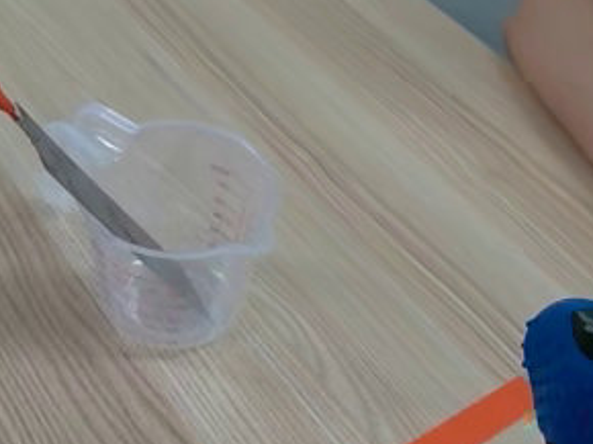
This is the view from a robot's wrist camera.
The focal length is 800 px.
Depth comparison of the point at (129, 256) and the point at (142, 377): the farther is the point at (142, 377).
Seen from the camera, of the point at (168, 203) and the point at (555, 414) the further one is the point at (168, 203).
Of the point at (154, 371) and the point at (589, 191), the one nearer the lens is the point at (154, 371).
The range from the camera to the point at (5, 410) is 14.6 inches.
